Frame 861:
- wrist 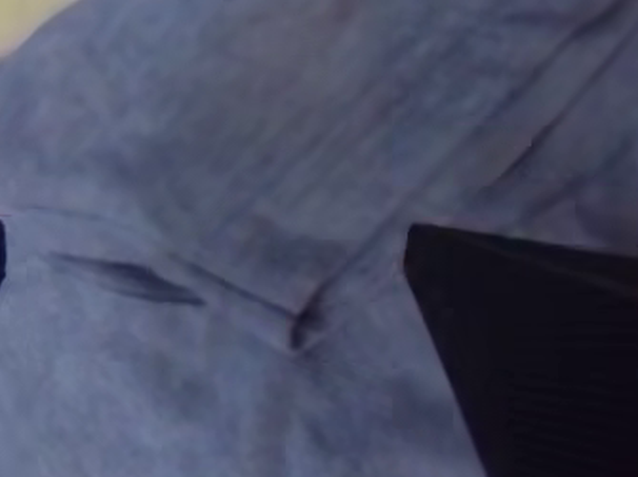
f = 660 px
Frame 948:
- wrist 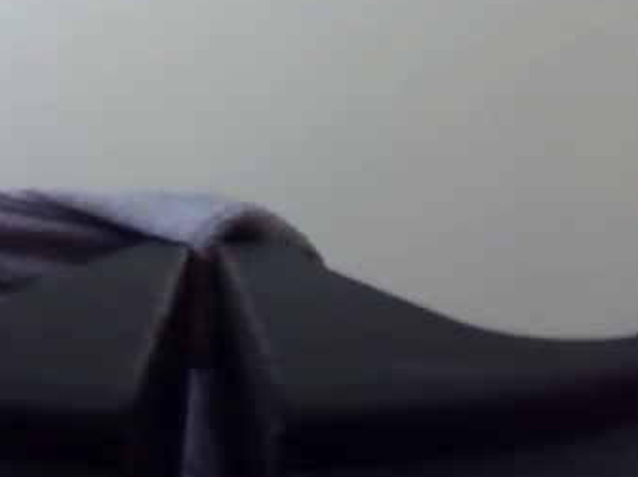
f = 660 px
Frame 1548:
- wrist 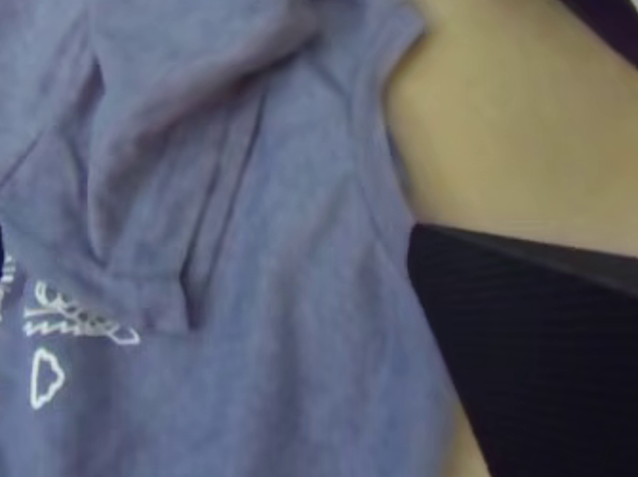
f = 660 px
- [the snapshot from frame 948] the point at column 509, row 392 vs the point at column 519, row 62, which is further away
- the point at column 519, row 62
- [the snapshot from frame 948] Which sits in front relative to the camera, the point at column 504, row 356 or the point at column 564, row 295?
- the point at column 504, row 356
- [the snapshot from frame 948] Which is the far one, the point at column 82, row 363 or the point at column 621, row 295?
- the point at column 621, row 295
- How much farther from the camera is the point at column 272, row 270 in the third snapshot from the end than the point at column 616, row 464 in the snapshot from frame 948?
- 10.4 centimeters
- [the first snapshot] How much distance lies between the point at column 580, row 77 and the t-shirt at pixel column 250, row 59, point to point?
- 8.0 centimeters
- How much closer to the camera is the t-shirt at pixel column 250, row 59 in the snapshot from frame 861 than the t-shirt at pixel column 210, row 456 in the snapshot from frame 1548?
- 8.7 centimeters
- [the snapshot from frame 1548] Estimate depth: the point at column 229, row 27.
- 22.9 centimeters
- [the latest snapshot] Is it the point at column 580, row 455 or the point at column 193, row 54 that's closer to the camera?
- the point at column 580, row 455
